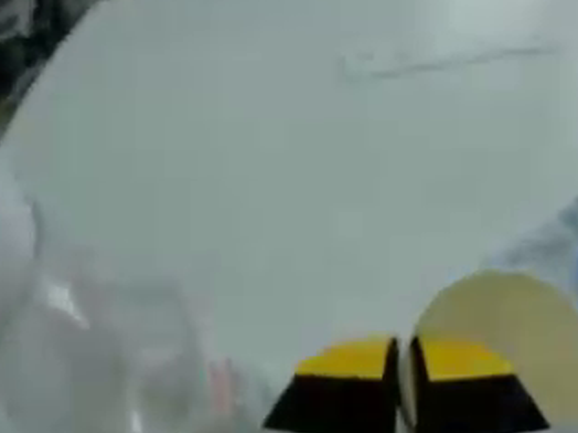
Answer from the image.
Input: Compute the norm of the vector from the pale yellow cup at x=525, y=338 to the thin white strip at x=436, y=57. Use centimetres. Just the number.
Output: 33.7
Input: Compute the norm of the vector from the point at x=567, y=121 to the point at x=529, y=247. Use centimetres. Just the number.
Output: 16.6
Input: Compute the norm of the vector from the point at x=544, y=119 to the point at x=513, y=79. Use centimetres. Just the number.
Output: 6.6
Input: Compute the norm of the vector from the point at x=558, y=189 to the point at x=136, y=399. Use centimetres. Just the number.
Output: 30.7
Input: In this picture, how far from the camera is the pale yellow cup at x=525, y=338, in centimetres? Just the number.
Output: 9.6
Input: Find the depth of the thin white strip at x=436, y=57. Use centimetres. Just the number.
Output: 35.3
